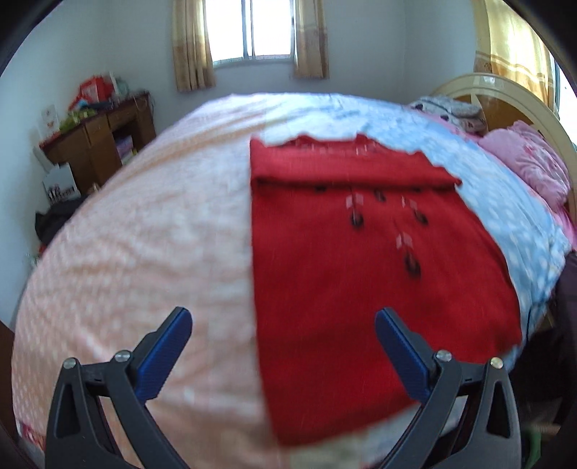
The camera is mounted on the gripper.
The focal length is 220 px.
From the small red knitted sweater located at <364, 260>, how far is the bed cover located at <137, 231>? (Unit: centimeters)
about 27.6 centimeters
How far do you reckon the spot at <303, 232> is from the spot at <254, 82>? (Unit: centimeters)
about 215.2 centimeters
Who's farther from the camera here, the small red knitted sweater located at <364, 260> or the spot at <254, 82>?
the spot at <254, 82>
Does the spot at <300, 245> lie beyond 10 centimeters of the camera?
yes
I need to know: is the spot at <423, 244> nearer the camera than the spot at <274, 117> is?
yes
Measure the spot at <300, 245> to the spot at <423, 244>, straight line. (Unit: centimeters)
about 14.8 centimeters
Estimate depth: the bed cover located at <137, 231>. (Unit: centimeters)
about 24.4 centimeters
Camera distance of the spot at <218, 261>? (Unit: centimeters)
about 21.4 centimeters
